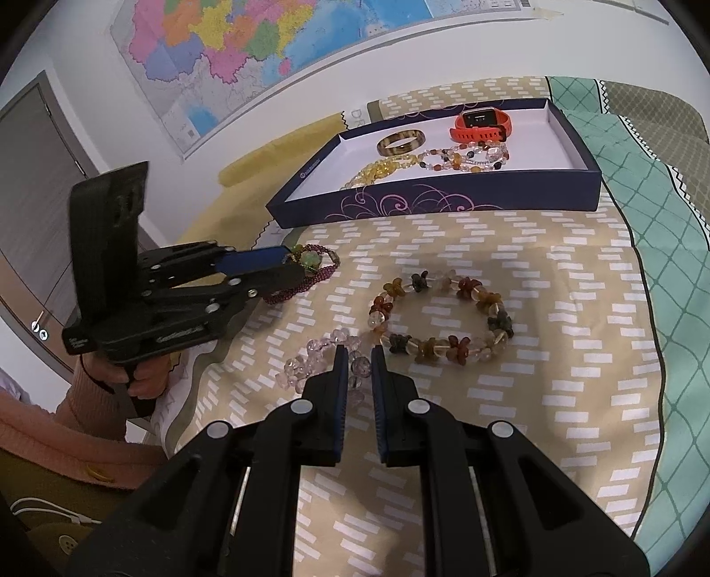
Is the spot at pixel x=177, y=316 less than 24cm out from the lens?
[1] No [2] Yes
[2]
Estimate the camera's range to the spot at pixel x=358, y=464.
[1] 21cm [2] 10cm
[2]
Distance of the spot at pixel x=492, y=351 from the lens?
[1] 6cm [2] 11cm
[2]
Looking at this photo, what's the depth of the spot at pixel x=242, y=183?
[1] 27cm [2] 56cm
[2]
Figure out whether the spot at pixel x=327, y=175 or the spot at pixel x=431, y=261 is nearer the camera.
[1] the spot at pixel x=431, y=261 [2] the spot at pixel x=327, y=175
[1]
